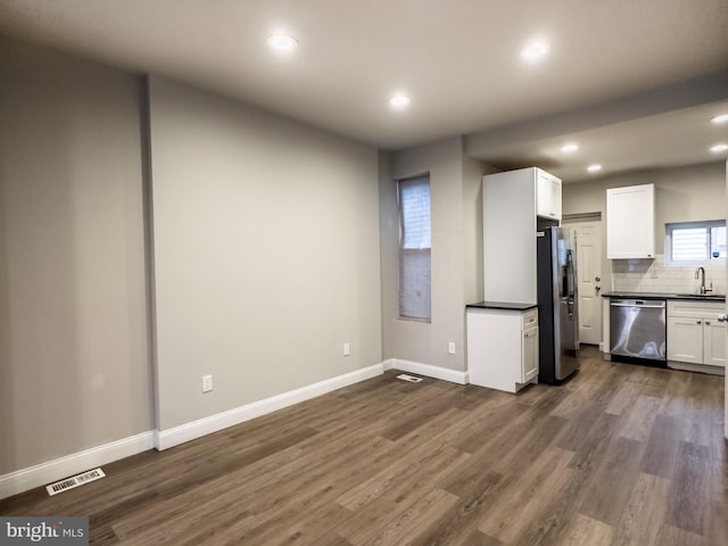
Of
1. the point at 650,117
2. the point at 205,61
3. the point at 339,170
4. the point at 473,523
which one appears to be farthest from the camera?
the point at 339,170

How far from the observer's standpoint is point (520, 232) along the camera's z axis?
4.24 m

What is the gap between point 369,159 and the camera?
4555 mm

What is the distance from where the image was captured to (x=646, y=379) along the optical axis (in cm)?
429

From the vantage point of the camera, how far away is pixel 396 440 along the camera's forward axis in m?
2.89

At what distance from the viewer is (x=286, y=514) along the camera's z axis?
205cm

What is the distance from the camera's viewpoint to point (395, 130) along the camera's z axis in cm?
403

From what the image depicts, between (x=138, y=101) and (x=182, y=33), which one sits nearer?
(x=182, y=33)

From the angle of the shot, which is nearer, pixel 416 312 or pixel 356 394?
pixel 356 394

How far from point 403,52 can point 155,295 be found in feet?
7.91

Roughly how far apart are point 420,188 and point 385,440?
2976 mm

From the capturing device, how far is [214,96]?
3.09 metres

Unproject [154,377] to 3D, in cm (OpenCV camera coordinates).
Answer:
(-155, 77, 282)

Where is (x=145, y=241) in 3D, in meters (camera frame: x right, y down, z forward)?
(-1.60, -0.23, 2.81)

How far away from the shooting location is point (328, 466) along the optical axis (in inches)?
100.0

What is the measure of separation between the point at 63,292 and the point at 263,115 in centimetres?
209

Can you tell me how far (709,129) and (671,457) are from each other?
2953 mm

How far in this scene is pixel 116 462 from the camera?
8.64ft

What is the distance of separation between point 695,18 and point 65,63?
384 cm

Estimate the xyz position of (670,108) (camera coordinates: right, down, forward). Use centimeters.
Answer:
(246, -132, 308)

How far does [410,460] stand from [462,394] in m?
1.48

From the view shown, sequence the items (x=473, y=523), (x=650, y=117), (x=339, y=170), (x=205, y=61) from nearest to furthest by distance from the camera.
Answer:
(x=473, y=523) < (x=205, y=61) < (x=650, y=117) < (x=339, y=170)
